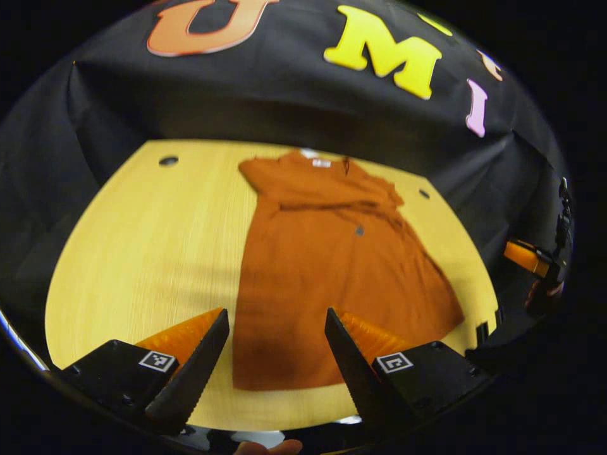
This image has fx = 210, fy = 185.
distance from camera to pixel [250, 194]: 0.37 m.
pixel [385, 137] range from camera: 0.56 m.
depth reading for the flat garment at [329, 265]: 0.30 m.
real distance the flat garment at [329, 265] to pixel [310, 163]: 0.33 m.
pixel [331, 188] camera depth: 0.43 m.
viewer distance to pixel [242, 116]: 0.45 m.
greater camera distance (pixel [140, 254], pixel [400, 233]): Pixel [400, 233].
